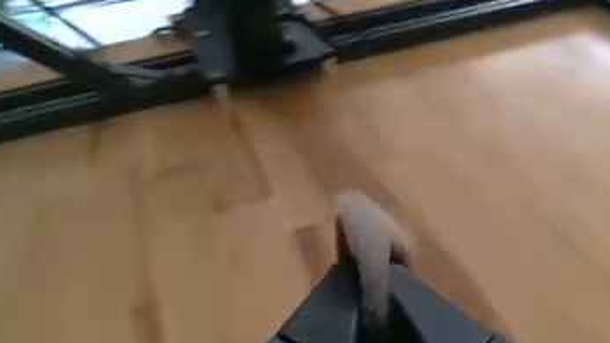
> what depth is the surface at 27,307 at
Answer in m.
0.344 metres.
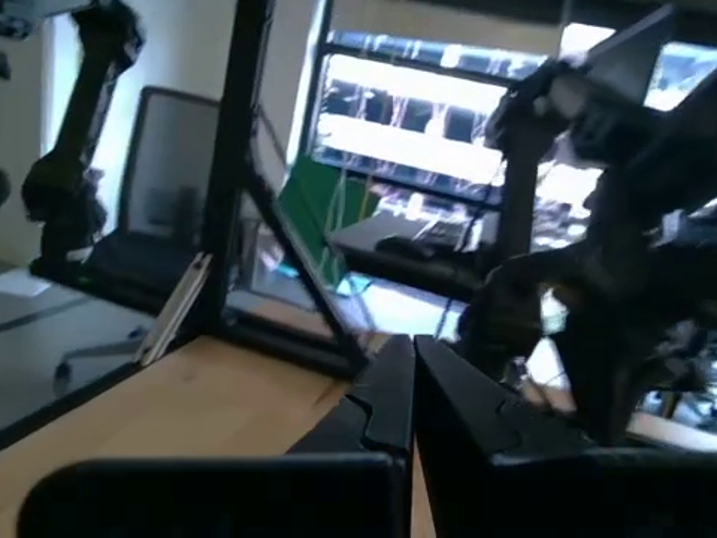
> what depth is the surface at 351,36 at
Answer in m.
3.077 metres.
